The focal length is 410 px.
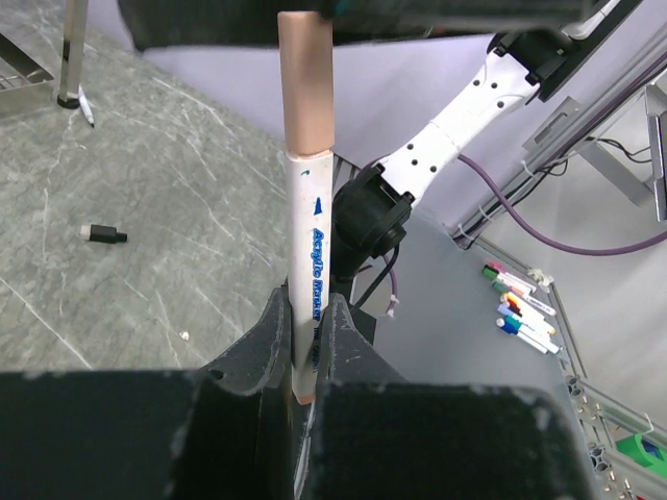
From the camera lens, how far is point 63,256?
0.37 meters

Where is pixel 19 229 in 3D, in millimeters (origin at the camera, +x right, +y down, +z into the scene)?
(-285, -21, 367)

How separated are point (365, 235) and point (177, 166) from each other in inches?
10.50

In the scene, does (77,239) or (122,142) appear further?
(122,142)

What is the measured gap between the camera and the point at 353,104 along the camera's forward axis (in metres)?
0.70

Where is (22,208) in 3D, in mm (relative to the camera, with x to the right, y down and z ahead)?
(-292, -41, 380)

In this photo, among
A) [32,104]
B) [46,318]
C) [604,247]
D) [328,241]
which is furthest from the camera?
[604,247]

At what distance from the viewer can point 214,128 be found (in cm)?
62.6

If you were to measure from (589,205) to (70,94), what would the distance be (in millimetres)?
934

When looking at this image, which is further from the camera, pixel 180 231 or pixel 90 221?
pixel 180 231

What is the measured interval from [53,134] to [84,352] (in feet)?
0.90

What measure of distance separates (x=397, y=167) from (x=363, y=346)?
0.38 meters

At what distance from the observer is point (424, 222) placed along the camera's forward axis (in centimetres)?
78.3

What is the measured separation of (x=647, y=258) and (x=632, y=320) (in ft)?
0.60

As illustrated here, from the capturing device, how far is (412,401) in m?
0.03

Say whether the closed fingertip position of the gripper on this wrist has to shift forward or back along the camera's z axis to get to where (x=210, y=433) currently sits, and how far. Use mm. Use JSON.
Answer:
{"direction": "back", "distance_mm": 110}

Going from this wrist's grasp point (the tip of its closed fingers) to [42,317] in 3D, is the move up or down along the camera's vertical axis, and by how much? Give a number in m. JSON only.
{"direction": "down", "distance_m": 0.035}

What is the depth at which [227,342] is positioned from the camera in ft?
1.32

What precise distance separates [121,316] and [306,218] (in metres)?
0.32

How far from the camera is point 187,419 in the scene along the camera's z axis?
33 millimetres

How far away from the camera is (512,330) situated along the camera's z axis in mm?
679

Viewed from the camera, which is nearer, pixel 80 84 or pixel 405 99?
pixel 80 84

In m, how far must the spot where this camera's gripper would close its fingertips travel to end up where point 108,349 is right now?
0.27

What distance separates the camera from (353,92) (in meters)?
0.69

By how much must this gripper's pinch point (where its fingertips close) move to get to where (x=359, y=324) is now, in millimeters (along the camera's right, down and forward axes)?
(39, 71, 357)

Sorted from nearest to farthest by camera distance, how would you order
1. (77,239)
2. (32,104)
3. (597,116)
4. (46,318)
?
(46,318), (77,239), (32,104), (597,116)

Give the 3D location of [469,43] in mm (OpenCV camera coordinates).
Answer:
(209, -319, 617)
